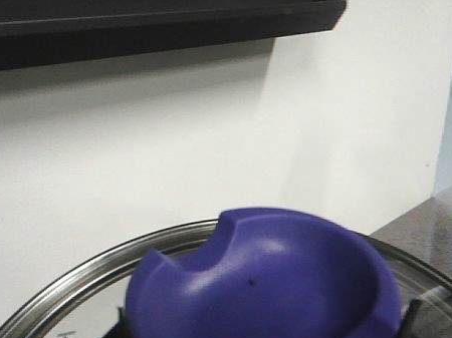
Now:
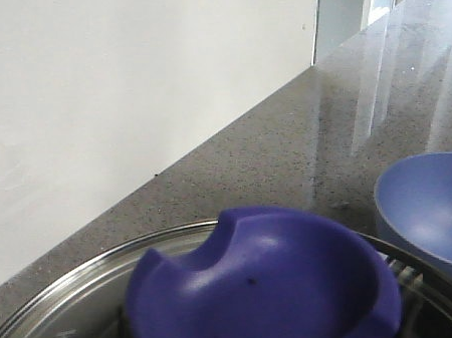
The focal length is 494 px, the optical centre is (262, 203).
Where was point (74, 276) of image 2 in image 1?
moved
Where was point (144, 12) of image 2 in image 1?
[300, 160]
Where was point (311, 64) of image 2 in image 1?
[431, 196]
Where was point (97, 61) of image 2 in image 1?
[262, 196]
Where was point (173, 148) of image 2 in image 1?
hidden
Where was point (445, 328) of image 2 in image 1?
on the gripper
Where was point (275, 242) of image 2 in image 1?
moved
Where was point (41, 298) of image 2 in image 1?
moved
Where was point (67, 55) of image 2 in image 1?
[243, 192]
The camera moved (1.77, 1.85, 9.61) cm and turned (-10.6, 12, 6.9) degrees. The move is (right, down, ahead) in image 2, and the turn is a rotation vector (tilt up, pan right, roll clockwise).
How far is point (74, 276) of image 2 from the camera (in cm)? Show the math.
In image 1: it moved, so can't triangulate
Depth by eye ≈ 18.4 cm
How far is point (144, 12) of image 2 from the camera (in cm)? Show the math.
In image 1: (300, 160)
Lens distortion: small
Without the rotation = (300, 160) rotated by (10.6, -12, -6.9) degrees = (184, 66)
Parallax in y = 66 - 12 = 54 px
Pixels from centre = 66 - 203 = -137 px
Depth = (focal length · move down - pixels from centre · move ahead) / parallax = (494 · 1.85 - (-137) · 9.61) / 54 = (913.9 - (-1316.57)) / 54 = 2230.47 / 54 = 41.3 cm
